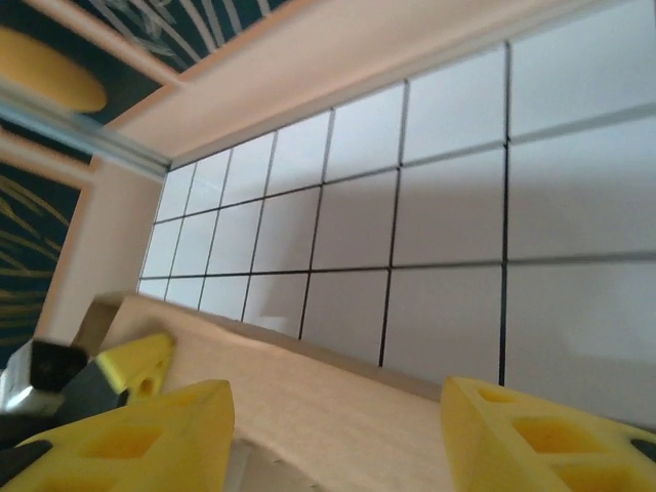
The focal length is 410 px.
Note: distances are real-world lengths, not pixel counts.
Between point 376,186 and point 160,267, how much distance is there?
41.7cm

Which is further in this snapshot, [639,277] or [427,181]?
[427,181]

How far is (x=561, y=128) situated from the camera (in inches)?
11.78

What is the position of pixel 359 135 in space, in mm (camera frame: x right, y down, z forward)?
(34, -124, 438)

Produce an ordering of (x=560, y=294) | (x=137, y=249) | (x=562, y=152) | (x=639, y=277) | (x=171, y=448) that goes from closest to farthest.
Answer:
1. (x=171, y=448)
2. (x=639, y=277)
3. (x=560, y=294)
4. (x=562, y=152)
5. (x=137, y=249)

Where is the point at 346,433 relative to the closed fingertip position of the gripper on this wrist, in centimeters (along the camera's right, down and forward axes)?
(0.5, 3.5, 6.1)

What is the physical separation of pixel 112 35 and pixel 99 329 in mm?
368

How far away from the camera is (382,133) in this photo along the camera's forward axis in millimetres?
416

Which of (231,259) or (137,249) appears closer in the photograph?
(231,259)

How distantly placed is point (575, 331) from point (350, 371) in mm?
178

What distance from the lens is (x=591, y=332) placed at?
0.827ft

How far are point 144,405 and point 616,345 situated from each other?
0.883ft

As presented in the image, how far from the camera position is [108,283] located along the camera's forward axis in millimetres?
708

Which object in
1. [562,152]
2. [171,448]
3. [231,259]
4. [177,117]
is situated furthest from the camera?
[177,117]

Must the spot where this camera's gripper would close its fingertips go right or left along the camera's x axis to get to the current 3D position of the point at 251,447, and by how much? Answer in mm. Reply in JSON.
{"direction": "left", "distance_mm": 36}

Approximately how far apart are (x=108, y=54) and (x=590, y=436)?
61.8 centimetres

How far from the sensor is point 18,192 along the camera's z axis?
2.069ft

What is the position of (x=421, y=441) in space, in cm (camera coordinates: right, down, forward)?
(3.2, 6.5, 13.8)

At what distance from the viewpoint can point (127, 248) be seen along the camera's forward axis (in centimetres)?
73.9

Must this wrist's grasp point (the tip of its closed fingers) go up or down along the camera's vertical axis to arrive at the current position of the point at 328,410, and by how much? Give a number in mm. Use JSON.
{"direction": "down", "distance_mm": 30}

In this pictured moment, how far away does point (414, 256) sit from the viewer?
0.35m

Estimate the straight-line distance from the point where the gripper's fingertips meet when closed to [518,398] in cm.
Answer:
3.8

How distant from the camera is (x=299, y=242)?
453mm

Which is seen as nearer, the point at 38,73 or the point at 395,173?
the point at 395,173

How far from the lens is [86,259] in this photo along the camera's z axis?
0.69m

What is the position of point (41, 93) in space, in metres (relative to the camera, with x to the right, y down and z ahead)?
(-0.445, -0.243, 0.623)

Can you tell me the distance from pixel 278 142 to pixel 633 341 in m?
0.43
